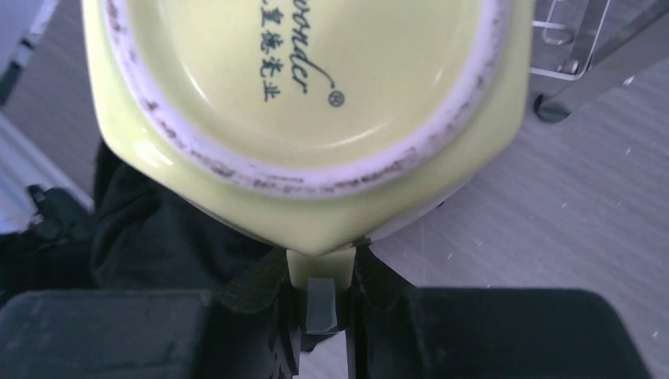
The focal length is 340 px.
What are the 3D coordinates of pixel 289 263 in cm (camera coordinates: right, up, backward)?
(-1.0, -1.8, -8.8)

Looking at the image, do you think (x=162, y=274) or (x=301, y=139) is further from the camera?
(x=162, y=274)

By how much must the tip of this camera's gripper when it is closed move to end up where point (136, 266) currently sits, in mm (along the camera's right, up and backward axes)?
(-111, -25, -50)

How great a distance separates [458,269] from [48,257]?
321mm

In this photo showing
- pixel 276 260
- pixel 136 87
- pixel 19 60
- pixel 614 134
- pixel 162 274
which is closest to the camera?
pixel 136 87

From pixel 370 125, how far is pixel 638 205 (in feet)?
0.842

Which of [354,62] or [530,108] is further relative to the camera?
[530,108]

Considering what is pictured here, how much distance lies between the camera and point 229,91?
64mm

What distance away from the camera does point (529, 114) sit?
0.798 feet

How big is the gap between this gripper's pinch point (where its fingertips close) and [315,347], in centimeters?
17.3

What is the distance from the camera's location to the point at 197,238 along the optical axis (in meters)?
0.201

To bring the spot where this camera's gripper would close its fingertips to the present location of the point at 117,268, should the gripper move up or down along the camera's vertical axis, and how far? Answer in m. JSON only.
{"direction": "down", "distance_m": 0.026}

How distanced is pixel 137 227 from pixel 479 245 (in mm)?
236

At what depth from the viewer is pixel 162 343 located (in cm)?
3.1

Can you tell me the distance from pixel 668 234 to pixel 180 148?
0.974ft

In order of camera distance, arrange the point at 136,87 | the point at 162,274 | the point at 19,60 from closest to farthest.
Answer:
the point at 136,87
the point at 162,274
the point at 19,60

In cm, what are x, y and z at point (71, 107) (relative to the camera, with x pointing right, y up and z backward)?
(-27.4, 9.1, -35.7)

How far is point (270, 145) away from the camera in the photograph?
0.211 feet

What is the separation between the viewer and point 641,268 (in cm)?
22.4

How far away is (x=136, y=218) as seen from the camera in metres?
0.220

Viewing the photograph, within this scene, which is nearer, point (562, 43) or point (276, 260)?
point (276, 260)

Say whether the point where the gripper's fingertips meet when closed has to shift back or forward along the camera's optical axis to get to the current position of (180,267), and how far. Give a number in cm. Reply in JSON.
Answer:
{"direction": "forward", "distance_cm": 4.5}

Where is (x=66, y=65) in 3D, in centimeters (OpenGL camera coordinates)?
(-28.1, 13.6, -35.9)

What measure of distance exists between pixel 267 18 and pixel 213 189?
1.33 inches

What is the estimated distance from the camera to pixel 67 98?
359 mm

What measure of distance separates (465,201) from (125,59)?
0.239 metres

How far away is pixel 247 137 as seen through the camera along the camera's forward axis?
0.211ft
